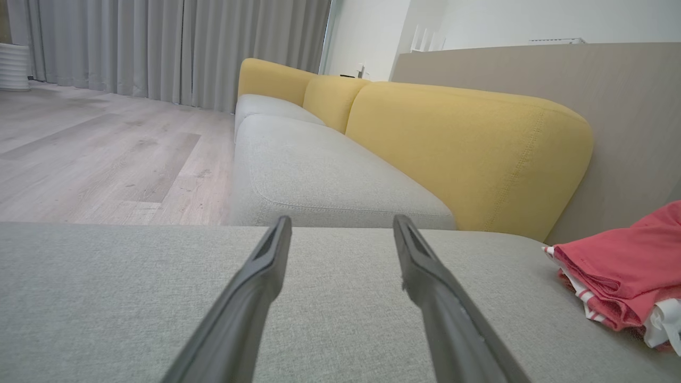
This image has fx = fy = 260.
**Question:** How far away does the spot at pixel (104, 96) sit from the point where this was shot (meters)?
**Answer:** Looks like 2.48 m.

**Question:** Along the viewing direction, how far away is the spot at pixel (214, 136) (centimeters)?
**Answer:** 203 cm, roughly.

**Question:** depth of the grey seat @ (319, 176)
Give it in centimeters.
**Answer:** Roughly 63 cm from the viewpoint.

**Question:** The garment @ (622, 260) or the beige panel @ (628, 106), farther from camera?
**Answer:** That's the beige panel.

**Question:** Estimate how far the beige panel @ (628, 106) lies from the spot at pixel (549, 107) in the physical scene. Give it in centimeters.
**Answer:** It's about 25 cm.

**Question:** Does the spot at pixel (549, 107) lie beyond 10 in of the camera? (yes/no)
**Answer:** Yes.

